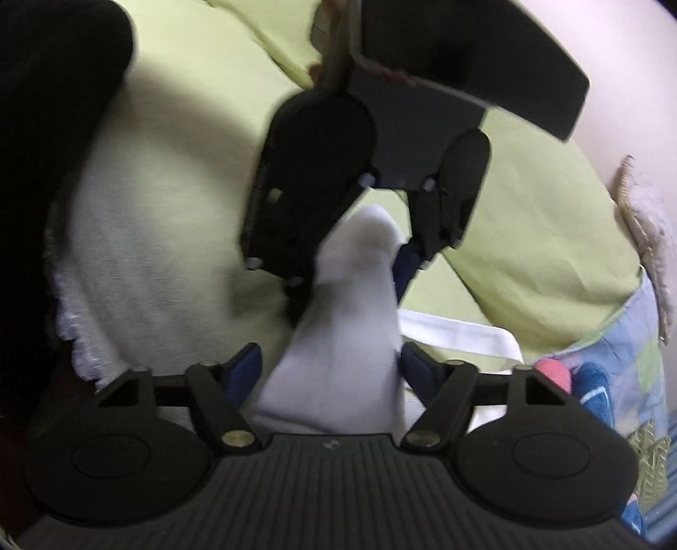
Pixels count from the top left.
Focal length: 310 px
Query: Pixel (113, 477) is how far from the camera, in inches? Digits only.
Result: 1.5
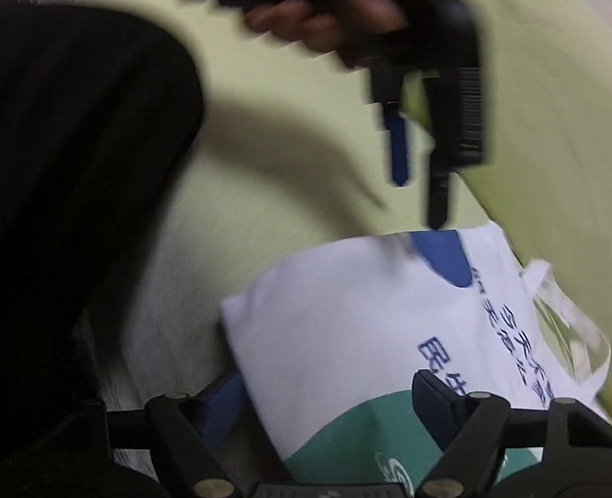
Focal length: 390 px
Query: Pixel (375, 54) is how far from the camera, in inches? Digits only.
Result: 7.2
